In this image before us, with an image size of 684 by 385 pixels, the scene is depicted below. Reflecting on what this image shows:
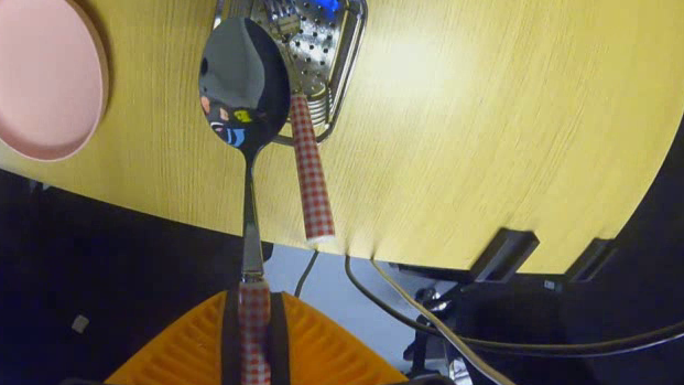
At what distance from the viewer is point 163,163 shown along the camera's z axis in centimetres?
31.4

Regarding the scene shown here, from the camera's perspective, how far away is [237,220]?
1.163 feet

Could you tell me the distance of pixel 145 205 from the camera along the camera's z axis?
345 millimetres

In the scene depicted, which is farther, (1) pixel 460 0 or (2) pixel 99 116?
(2) pixel 99 116

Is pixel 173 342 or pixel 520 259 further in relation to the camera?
pixel 520 259

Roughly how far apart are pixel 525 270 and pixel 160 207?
44.4 cm

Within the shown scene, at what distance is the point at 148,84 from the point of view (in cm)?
26.5

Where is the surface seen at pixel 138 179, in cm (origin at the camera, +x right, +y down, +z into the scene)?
(-20.5, -1.2, 32.5)

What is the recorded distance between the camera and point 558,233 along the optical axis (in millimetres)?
374

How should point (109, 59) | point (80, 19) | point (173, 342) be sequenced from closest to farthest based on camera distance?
point (173, 342) → point (80, 19) → point (109, 59)

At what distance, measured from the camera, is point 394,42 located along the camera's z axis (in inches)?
9.76

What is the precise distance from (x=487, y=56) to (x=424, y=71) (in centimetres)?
5.6

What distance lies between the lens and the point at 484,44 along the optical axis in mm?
247

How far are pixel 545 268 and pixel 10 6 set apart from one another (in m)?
0.700

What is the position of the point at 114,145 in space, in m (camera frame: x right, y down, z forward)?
(-0.222, -0.050, 0.301)

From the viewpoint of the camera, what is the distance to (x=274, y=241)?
1.215 feet

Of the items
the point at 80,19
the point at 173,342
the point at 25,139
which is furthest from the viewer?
the point at 25,139

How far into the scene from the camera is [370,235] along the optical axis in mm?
364

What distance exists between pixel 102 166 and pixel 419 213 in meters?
0.328

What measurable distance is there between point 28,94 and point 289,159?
0.290 metres

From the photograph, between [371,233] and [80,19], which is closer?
[80,19]

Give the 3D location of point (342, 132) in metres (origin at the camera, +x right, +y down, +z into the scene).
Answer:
(0.001, -0.056, 0.295)

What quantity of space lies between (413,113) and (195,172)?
0.679ft
